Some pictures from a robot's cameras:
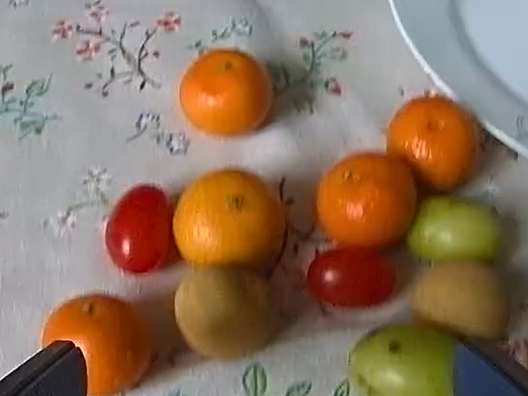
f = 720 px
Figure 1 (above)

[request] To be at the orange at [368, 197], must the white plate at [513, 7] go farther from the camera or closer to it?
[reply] Closer
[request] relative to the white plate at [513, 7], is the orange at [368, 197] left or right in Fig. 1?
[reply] Left
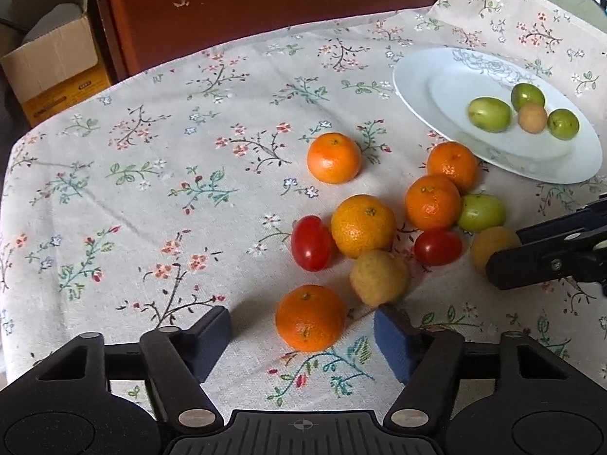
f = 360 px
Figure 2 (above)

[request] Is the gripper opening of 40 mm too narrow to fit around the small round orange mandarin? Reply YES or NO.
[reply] NO
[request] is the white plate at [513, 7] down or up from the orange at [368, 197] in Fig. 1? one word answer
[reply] Up
